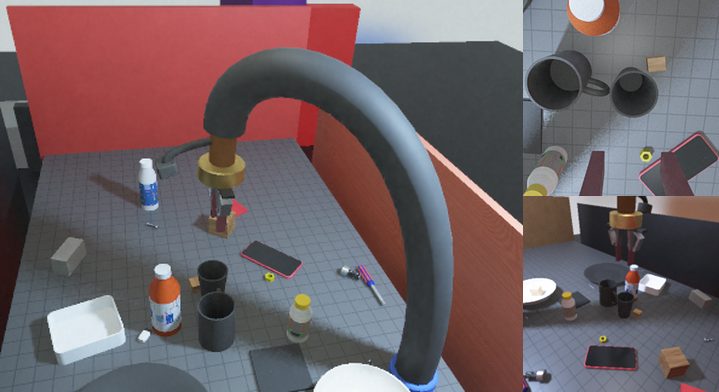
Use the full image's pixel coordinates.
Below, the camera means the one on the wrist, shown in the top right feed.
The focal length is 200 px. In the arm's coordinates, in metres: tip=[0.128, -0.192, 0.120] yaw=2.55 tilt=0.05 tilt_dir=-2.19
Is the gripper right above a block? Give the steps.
Block: at (655, 63)
Spot straight below the gripper: (625, 85)
Error right in the picture ~ 0.047 m
Error up in the picture ~ 0.041 m
Picture right, in the arm's axes = (cos(yaw), sin(yaw)) = (cos(2.55), sin(2.55)) = (-0.830, 0.558)
Picture up, in the arm's axes = (-sin(yaw), cos(yaw)) = (-0.558, -0.830)
Move = error right * picture right + error up * picture up = 0.047 * (-0.830, 0.558) + 0.041 * (-0.558, -0.830) = (-0.062, -0.008) m
Goal = tip + move = (0.128, -0.192) + (-0.062, -0.008) = (0.066, -0.200) m
Distance to move = sqrt((-0.062)**2 + (-0.008)**2) = 0.063 m
Lined up (within 0.02 m)? 0.063 >= 0.02, so no
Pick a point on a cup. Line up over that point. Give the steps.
Cup: at (633, 93)
Spot straight below the gripper: (625, 85)
Error right in the picture ~ 0.014 m
Error up in the picture ~ -0.011 m
Picture right, in the arm's axes = (cos(yaw), sin(yaw)) = (cos(2.55), sin(2.55)) = (-0.830, 0.558)
Picture up, in the arm's axes = (-sin(yaw), cos(yaw)) = (-0.558, -0.830)
Move = error right * picture right + error up * picture up = 0.014 * (-0.830, 0.558) + (-0.011) * (-0.558, -0.830) = (-0.005, 0.017) m
Goal = tip + move = (0.128, -0.192) + (-0.005, 0.017) = (0.123, -0.175) m
Distance to move = sqrt((-0.005)**2 + 0.017**2) = 0.018 m
Already lined up (within 0.02 m)? 0.018 < 0.02, so yes
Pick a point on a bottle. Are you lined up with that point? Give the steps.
Bottle: at (592, 8)
Spot straight below the gripper: (625, 85)
Error right in the picture ~ -0.035 m
Error up in the picture ~ 0.110 m
Picture right, in the arm's axes = (cos(yaw), sin(yaw)) = (cos(2.55), sin(2.55)) = (-0.830, 0.558)
Picture up, in the arm's axes = (-sin(yaw), cos(yaw)) = (-0.558, -0.830)
Move = error right * picture right + error up * picture up = -0.035 * (-0.830, 0.558) + 0.110 * (-0.558, -0.830) = (-0.032, -0.111) m
Goal = tip + move = (0.128, -0.192) + (-0.032, -0.111) = (0.096, -0.303) m
Distance to move = sqrt((-0.032)**2 + (-0.111)**2) = 0.116 m
Lined up (within 0.02 m)? 0.116 >= 0.02, so no
